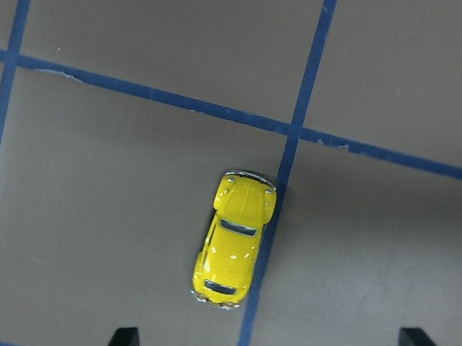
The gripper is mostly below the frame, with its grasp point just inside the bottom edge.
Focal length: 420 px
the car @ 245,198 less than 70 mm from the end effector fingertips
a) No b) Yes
a
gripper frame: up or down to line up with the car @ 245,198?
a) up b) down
a
